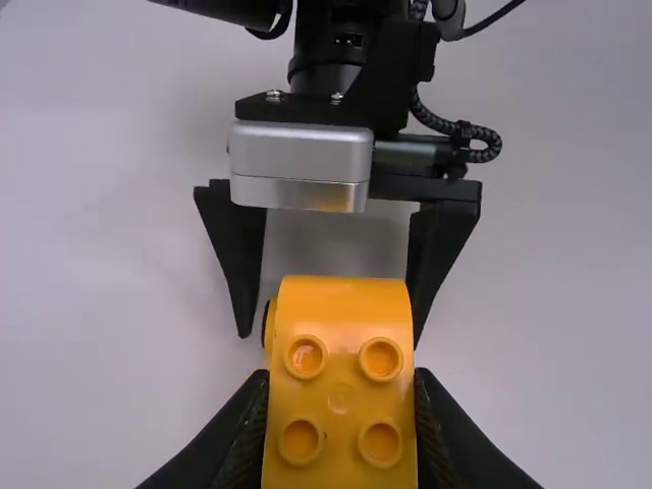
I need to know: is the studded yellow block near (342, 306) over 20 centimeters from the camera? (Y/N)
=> N.
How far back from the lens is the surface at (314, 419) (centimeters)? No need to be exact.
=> About 9 centimeters.
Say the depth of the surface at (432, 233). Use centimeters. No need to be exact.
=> About 17 centimeters.
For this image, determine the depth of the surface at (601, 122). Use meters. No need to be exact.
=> About 0.31 meters.
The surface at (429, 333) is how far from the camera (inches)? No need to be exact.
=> About 9 inches.
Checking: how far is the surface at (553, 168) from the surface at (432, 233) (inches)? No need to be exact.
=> About 7 inches.
